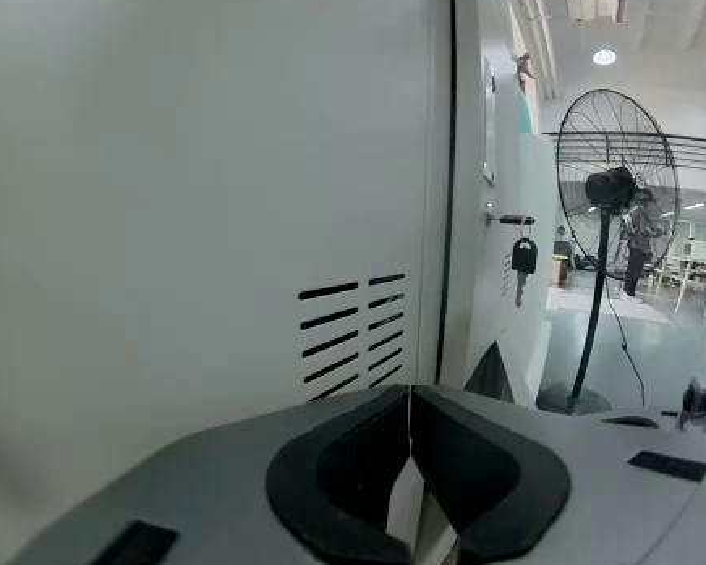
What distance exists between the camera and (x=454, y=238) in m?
0.16

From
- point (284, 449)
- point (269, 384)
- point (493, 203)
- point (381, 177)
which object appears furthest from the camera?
point (493, 203)

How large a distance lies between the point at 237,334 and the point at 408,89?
13.8cm

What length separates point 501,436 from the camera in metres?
0.06

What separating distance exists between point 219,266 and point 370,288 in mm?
64

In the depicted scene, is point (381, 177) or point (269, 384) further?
point (381, 177)

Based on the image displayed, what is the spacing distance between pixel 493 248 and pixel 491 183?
65 millimetres

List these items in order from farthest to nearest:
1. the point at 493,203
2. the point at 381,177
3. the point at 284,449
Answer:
the point at 493,203, the point at 381,177, the point at 284,449

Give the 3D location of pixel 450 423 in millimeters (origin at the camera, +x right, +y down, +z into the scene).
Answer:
(32, 50, 75)

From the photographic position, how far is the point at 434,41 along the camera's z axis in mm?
112

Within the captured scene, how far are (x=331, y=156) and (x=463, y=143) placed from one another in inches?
4.51

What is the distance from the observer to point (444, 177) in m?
0.15

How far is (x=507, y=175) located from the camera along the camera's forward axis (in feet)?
0.82

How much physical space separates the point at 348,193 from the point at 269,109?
42mm

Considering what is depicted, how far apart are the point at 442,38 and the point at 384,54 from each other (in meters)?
0.09

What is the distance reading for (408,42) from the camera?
99mm

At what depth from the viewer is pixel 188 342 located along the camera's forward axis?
63mm

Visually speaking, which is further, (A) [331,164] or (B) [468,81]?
(B) [468,81]

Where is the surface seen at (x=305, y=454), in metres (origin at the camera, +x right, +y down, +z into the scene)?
(-0.015, 0.046, 0.061)

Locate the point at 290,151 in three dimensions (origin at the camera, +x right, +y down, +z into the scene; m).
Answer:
(-0.022, -0.042, 0.075)

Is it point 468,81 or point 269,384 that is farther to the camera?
point 468,81

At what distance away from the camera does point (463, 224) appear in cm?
15.4

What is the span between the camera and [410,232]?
0.419 feet
